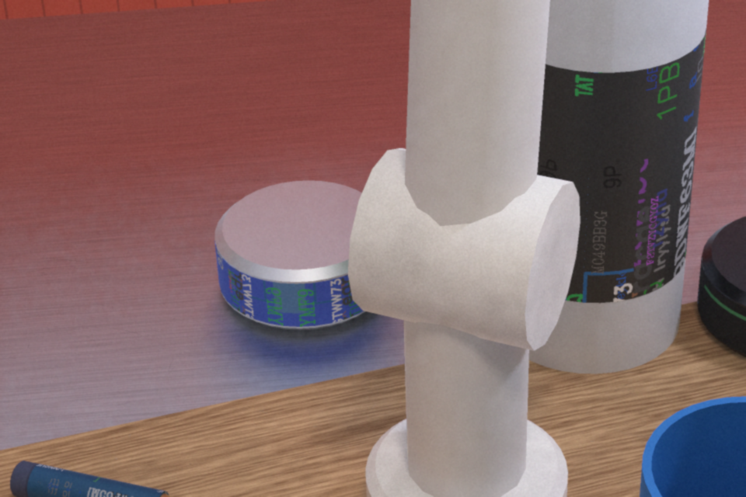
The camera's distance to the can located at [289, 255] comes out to 79 centimeters.
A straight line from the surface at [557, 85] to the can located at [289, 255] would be 17 centimeters long.
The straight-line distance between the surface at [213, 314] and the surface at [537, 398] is 17 centimeters.
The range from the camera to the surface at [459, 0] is 54 centimeters.
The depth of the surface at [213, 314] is 81 centimeters.
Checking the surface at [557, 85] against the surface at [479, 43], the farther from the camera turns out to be the surface at [557, 85].
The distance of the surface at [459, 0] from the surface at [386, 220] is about 9 centimeters.
